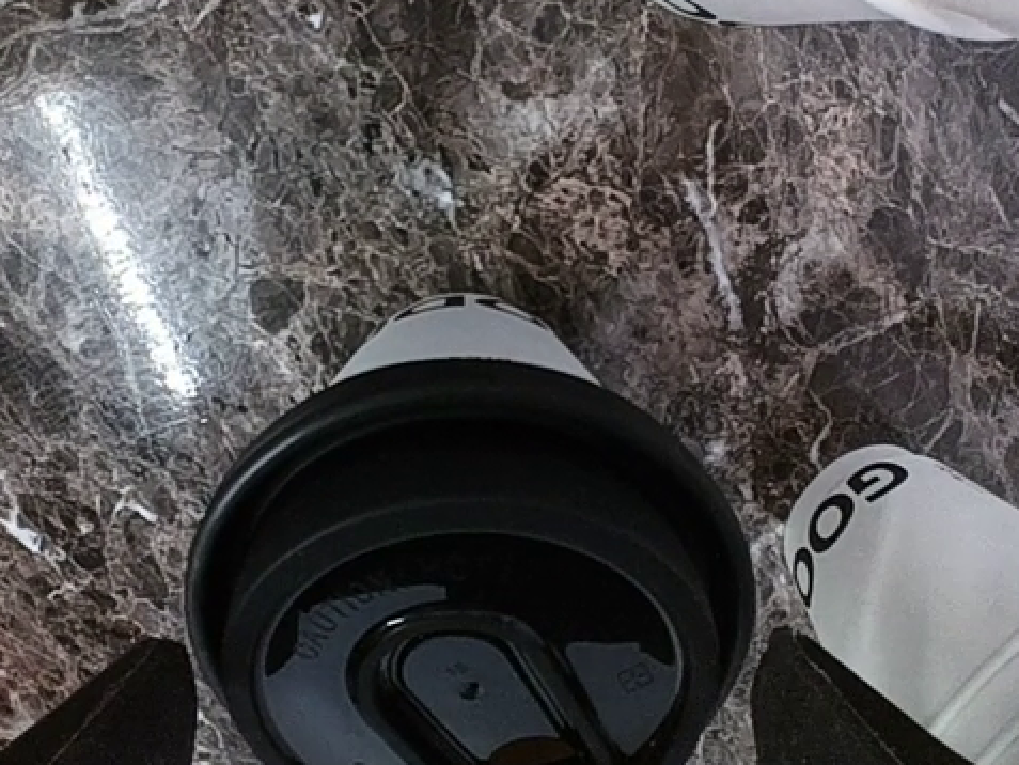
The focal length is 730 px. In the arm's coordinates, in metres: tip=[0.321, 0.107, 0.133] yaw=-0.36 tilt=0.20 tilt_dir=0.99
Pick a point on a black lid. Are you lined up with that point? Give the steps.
Black lid: at (471, 582)
Going straight down, the gripper lands at: (474, 687)
Gap right in the image ≈ 0.000 m
Gap up in the image ≈ 0.019 m
Image right, in the arm's axes = (cos(yaw), sin(yaw)) = (cos(-0.36), sin(-0.36)) = (0.936, -0.352)
Image up, in the arm's axes = (-sin(yaw), cos(yaw)) = (0.352, 0.936)
Move = gap right × image right + gap up × image up = 0.000 × (0.936, -0.352) + 0.019 × (0.352, 0.936) = (0.007, 0.018) m
Goal = tip + move = (0.321, 0.107) + (0.007, 0.018) = (0.328, 0.125) m
Distance to move = √(0.007² + 0.018²) = 0.019 m
Lined up (within 0.02 m)? 0.019 < 0.02, so yes
